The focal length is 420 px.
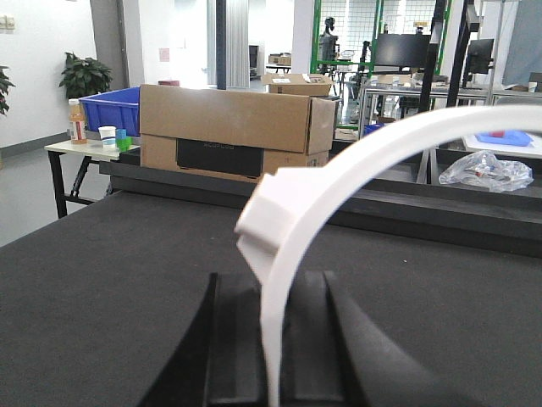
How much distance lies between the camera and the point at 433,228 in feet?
2.929

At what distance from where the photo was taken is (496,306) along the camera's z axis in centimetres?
69.1

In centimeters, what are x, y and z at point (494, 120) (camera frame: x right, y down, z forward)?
(4.8, -1.5, 9.1)

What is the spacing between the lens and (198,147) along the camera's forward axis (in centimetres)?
106.0

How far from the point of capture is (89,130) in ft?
6.095

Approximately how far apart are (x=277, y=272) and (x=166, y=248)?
0.800 m

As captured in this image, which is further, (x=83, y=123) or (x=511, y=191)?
(x=83, y=123)

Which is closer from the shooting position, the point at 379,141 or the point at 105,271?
the point at 379,141

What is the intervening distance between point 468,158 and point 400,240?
79.1 centimetres

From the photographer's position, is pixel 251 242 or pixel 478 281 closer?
pixel 251 242

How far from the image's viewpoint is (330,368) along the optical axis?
7.7cm

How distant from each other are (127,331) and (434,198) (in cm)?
83.5

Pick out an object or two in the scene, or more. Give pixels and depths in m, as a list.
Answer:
- plastic bag (495, 170): 1.446 m
- side table (81, 148): 1.758 m
- blue bin (115, 107): 1.743 m

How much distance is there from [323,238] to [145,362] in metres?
0.462

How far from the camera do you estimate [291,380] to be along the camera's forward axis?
0.074m

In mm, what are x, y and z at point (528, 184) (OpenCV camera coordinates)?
(875, -25, 1437)

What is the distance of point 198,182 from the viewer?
3.454ft

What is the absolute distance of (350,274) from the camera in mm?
778
